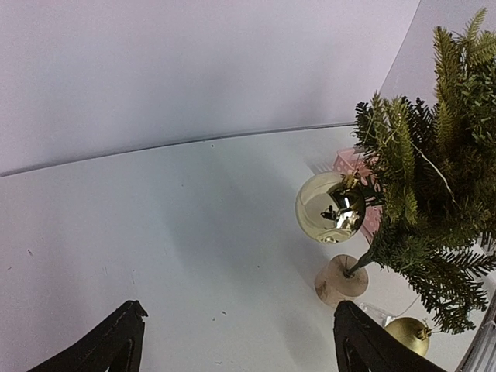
The lateral shift required before the jaws line up with the gold bauble located at (x=330, y=208) is 6.7 cm to the right.
The photo places the tree located at (x=434, y=178) at a depth of 16.1 cm.
Seen from the camera, the gold bauble located at (x=330, y=208) lies at a depth of 19.0 cm.
To grasp the tree located at (x=434, y=178), the jaws have to slide right.
